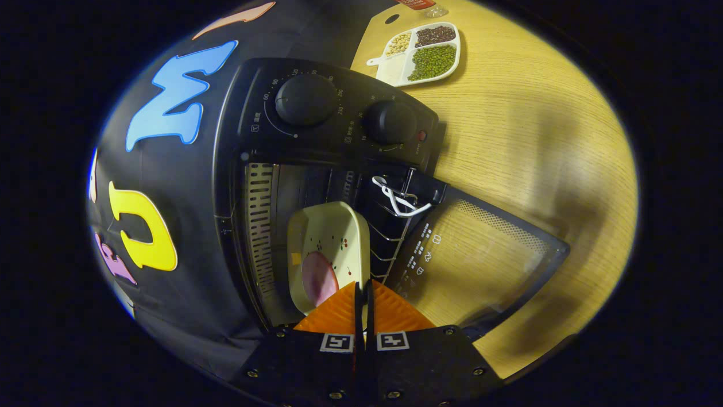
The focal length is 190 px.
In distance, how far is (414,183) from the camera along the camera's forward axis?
15.3cm

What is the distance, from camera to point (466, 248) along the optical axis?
14.8 centimetres

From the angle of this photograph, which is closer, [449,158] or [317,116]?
[317,116]

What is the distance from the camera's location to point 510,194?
11.2cm

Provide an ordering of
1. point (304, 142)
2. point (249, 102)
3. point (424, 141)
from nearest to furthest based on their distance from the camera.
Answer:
point (249, 102)
point (304, 142)
point (424, 141)

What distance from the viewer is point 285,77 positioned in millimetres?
75

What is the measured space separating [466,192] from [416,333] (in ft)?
0.457

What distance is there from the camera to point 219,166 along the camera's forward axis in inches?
3.16

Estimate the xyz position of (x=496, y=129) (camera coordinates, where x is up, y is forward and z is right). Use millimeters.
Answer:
(75, 116, 119)

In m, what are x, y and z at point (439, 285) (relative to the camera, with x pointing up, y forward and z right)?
(-0.099, 0.167, 0.084)

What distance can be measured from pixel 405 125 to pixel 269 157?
0.094 meters

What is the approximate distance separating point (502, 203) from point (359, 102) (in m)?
0.141

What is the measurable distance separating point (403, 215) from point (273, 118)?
0.367 feet

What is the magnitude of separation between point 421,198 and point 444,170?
0.181 feet

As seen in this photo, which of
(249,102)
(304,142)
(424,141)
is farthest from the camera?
(424,141)

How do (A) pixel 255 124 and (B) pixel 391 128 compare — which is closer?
(A) pixel 255 124

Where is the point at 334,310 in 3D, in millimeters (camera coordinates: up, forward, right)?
(-74, 94, -16)

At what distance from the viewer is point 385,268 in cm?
15.5

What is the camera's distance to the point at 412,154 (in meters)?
0.154

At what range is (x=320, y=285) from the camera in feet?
0.588

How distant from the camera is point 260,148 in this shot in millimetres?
91

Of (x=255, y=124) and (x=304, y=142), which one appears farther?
(x=304, y=142)

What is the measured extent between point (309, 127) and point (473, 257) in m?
0.177
